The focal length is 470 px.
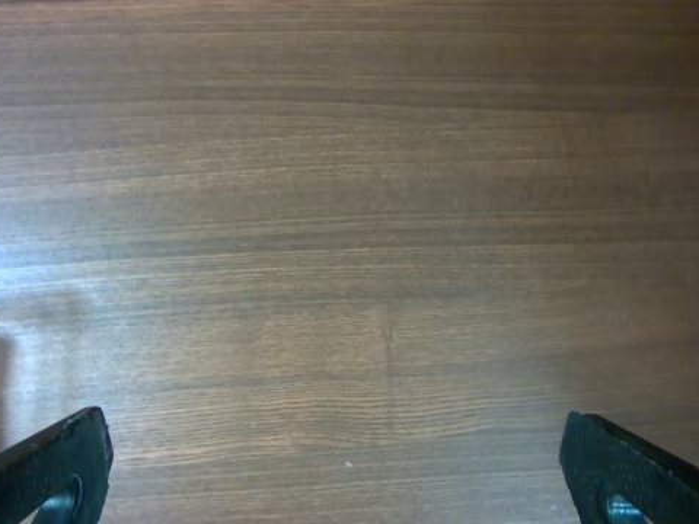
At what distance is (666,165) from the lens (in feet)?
1.340

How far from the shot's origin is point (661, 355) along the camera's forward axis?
0.374 m

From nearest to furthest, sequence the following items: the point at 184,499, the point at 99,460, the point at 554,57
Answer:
the point at 99,460 < the point at 184,499 < the point at 554,57

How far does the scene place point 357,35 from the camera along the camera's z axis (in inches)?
16.31

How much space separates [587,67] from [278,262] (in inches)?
12.87

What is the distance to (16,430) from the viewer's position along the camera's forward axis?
332mm

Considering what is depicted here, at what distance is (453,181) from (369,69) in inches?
4.84

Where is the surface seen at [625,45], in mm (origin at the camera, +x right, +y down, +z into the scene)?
(254, -199, 431)

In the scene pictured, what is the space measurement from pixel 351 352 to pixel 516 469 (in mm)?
149

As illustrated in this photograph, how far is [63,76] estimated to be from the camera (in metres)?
0.388

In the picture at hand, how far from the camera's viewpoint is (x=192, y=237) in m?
0.368

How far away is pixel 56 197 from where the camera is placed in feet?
1.205

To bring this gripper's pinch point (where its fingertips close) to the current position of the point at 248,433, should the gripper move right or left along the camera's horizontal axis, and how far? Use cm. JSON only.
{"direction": "left", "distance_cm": 7.3}

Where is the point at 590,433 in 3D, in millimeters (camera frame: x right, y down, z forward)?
(44, 31, 86)

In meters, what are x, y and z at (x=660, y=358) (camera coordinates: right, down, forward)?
(0.247, 0.077, 0.373)

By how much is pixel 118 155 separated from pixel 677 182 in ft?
1.546

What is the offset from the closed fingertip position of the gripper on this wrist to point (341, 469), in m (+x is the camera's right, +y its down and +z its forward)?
(-0.005, 0.116, 0.246)

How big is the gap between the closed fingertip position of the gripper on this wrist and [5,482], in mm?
56

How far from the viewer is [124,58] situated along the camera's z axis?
395 millimetres

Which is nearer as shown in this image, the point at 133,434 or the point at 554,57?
the point at 133,434

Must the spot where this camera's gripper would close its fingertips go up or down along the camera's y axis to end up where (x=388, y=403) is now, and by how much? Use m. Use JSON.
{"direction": "down", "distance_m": 0.071}

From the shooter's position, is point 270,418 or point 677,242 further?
point 677,242

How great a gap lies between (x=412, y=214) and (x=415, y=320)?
8.6 centimetres

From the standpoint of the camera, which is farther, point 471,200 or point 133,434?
point 471,200

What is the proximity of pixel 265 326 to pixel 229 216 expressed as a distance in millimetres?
92

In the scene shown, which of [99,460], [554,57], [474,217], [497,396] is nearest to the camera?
[99,460]

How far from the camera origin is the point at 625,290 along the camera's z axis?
38.3cm
